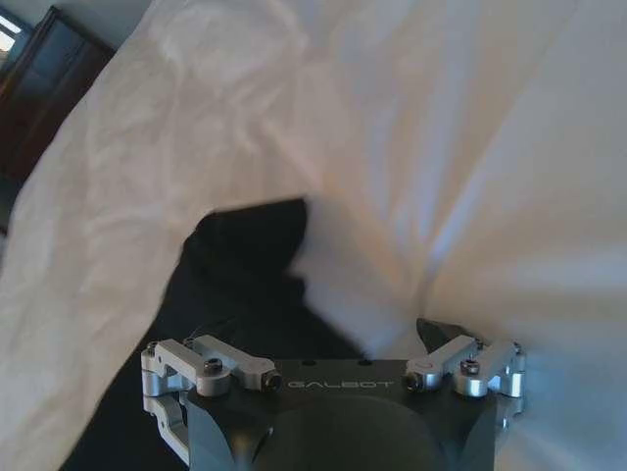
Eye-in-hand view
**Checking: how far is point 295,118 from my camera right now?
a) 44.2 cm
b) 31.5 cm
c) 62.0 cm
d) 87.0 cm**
b

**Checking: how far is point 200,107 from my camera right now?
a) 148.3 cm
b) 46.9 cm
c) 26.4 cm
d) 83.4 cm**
b

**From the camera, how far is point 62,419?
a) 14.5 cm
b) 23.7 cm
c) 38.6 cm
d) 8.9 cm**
c

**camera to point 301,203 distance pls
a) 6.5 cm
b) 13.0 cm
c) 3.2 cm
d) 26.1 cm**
d

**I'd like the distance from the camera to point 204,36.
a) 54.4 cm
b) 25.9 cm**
a

